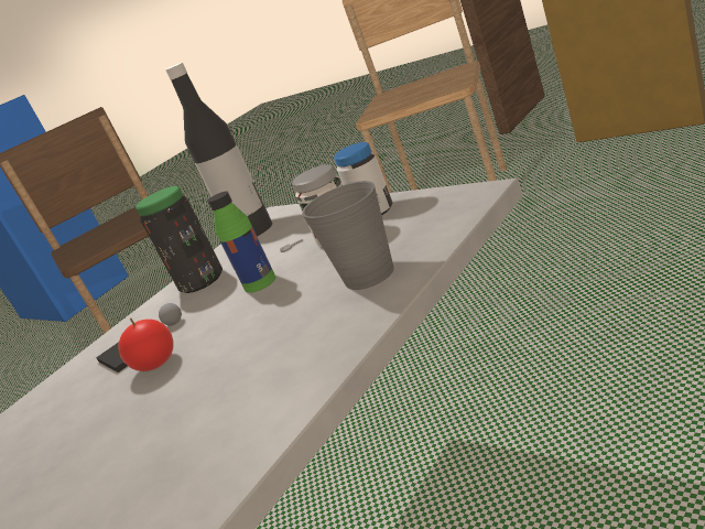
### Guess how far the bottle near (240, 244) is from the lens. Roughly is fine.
0.88 m

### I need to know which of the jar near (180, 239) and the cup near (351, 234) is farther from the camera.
the jar

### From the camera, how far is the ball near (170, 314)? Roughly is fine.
0.89 m

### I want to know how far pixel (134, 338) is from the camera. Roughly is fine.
0.78 m

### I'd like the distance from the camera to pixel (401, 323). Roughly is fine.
0.71 m

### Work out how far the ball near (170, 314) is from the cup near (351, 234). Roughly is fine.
0.30 m

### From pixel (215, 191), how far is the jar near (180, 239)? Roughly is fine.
0.16 m

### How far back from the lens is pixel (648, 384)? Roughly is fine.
1.39 m

